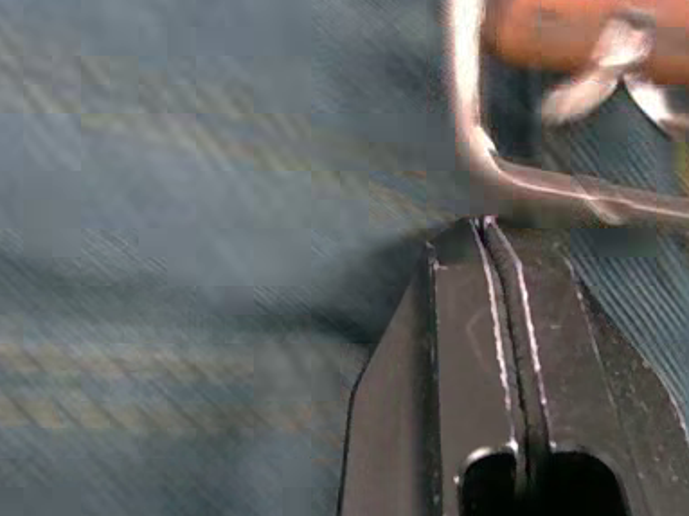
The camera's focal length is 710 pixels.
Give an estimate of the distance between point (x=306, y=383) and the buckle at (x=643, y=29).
59 millimetres.
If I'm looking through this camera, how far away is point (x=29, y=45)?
90 millimetres.
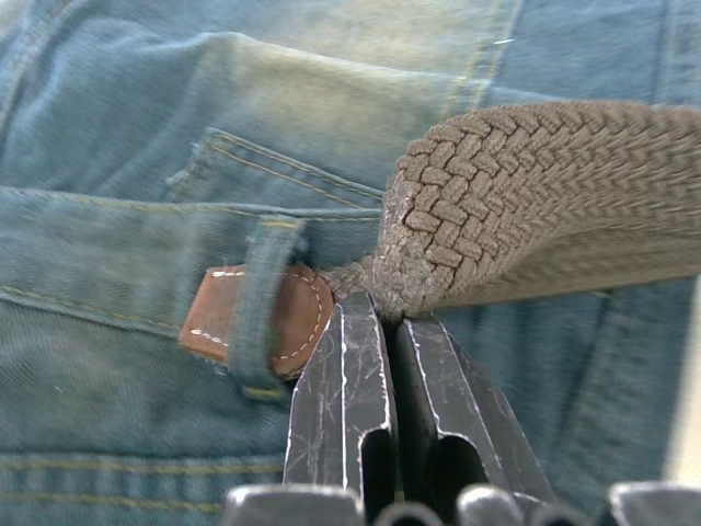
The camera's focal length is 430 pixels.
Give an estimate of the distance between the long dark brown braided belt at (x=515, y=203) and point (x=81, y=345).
128 millimetres.
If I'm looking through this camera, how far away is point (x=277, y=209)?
147 millimetres.
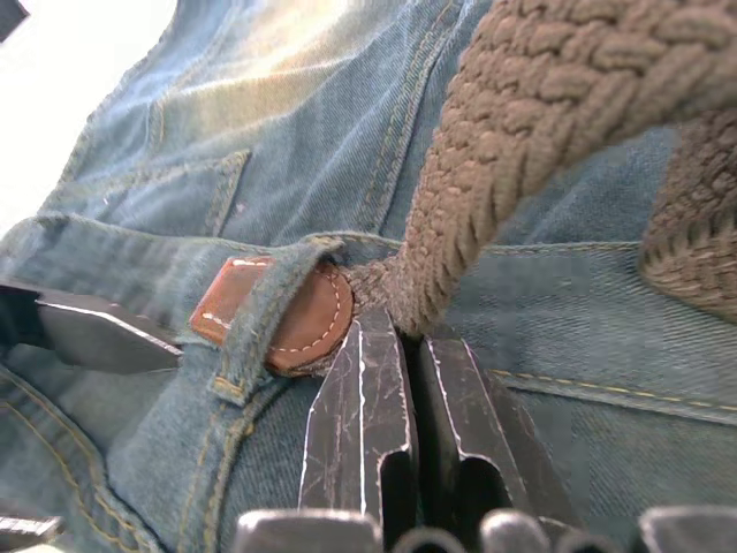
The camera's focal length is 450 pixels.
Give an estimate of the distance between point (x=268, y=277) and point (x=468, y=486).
81 millimetres.
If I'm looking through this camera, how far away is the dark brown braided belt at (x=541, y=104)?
58 millimetres.
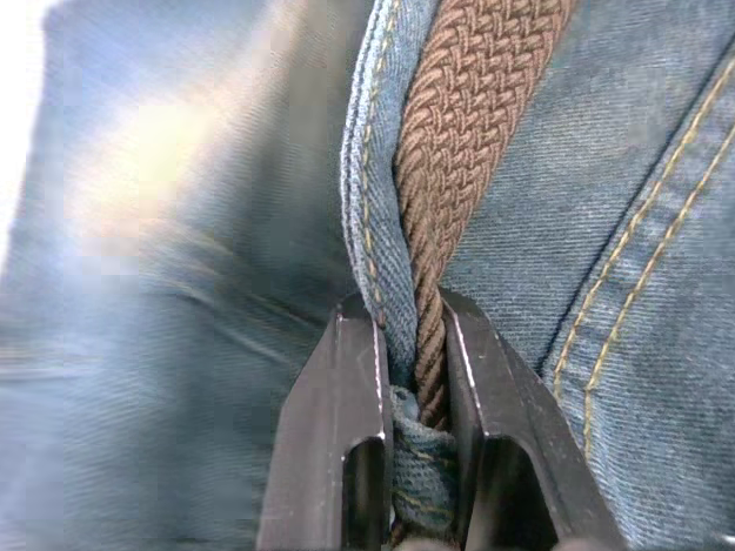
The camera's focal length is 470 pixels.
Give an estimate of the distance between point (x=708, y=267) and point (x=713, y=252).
3 millimetres.
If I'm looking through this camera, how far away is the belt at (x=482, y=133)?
87 millimetres.
